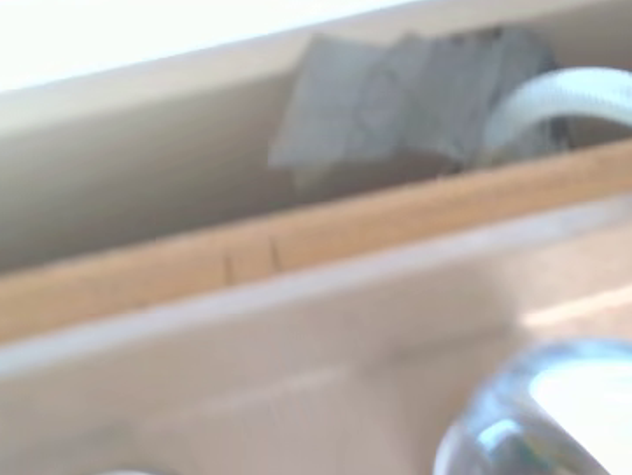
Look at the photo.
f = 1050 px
**Find the depth of the point at (137,398). (in mm) Reply in plain English.**
Estimated at 373 mm.

**Is the point at (312,344) further away from the camera than the point at (431,79)? True or false?**
false

**Am I right that the point at (174,391) is closer to the camera than the point at (361,97), or not? True or false?**
true

**Can you see whether the point at (144,360) or the point at (347,25) is farther from the camera? Reply in plain English.**
The point at (347,25) is the farther one.

